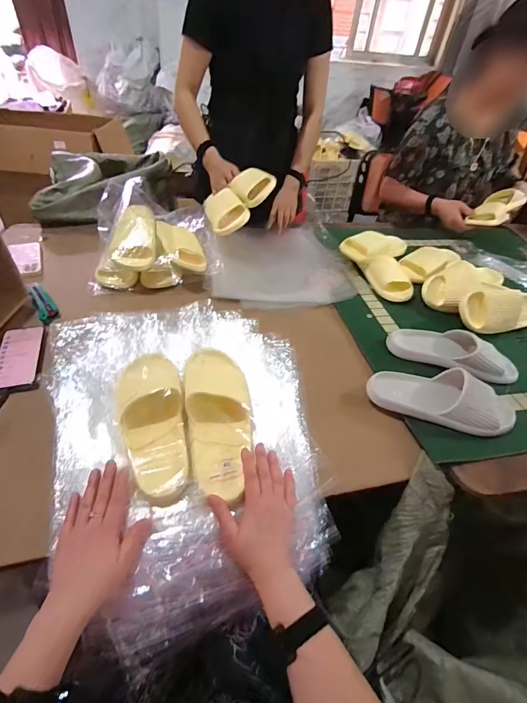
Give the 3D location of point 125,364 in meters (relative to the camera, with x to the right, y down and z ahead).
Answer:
(-0.244, 0.023, 0.608)

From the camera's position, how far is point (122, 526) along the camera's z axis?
1.501 ft

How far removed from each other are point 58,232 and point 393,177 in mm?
1249

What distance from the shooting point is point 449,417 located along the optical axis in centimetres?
63.7

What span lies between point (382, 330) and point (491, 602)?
2.325ft

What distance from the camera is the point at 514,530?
0.839 meters

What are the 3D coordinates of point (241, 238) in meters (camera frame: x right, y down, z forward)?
(-0.072, -0.361, 1.123)

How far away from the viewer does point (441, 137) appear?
1307 mm

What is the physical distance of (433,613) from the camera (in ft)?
2.993

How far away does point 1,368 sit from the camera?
0.624 m

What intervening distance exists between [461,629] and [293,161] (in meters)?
1.409

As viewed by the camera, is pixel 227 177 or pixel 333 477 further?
pixel 227 177

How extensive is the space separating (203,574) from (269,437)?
0.214 m

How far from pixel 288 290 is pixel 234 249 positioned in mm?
261

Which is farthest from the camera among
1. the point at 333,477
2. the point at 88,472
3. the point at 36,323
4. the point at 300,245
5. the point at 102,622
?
the point at 300,245

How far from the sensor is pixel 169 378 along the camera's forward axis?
21.84 inches

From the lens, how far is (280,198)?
1168 millimetres

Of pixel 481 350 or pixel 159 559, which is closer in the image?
pixel 159 559

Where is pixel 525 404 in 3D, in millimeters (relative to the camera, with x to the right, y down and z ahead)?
(551, 111, 745)

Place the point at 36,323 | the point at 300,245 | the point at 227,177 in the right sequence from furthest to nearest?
the point at 300,245 → the point at 227,177 → the point at 36,323

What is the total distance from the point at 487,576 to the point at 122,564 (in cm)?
89.9

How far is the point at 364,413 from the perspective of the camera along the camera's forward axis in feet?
2.181

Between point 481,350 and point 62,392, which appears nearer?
point 62,392
